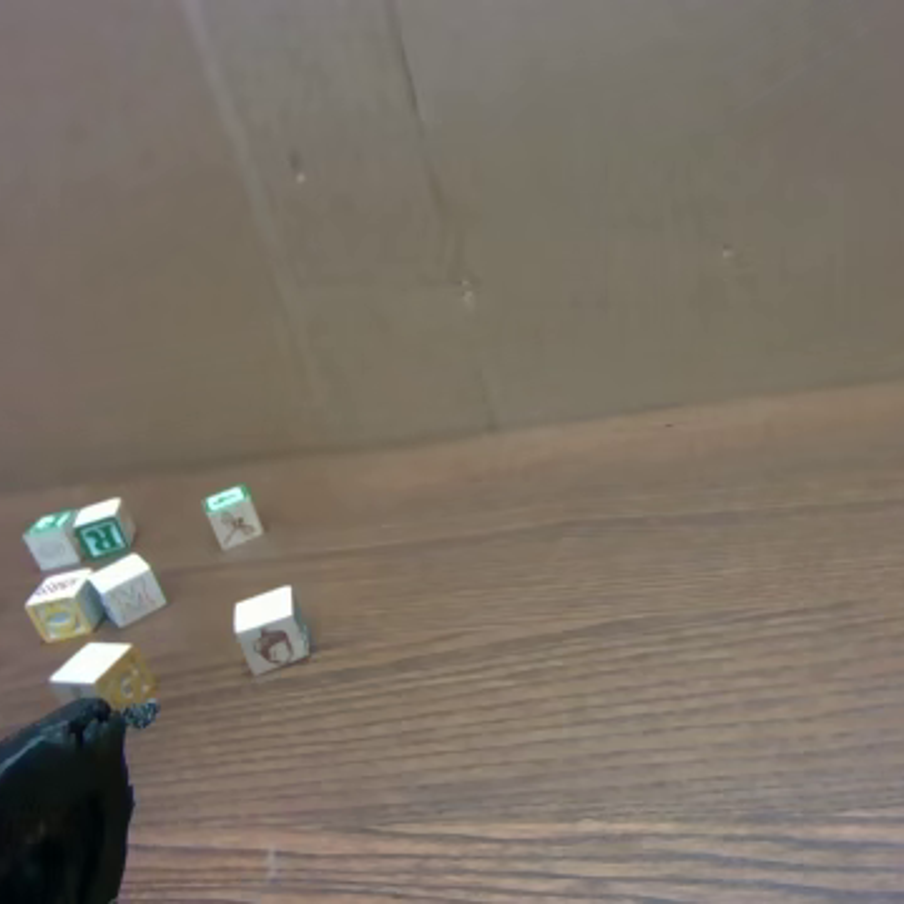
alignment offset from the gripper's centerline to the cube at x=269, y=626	Left 14.8 centimetres, down 18.5 centimetres.
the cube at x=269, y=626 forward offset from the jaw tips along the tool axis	26.9 centimetres.
